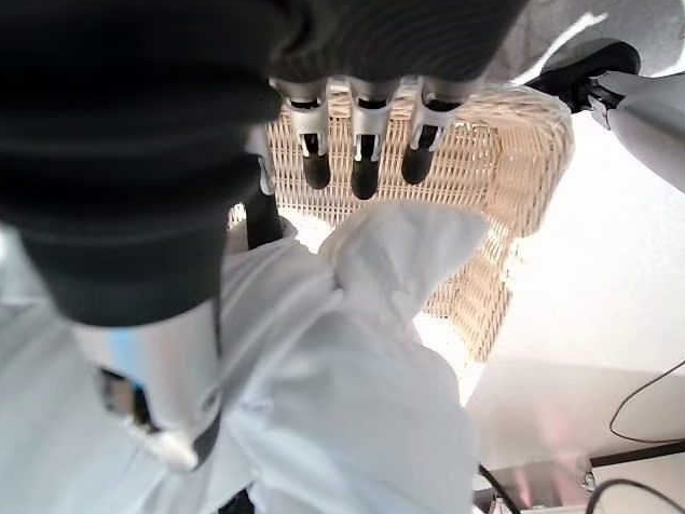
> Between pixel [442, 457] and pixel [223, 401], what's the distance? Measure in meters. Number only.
0.076
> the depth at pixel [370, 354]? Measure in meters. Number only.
0.119
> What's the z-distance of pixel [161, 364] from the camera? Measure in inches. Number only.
2.8
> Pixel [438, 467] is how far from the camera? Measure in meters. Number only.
0.114
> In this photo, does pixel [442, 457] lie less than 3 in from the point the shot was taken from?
No
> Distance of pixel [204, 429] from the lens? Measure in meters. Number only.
0.086
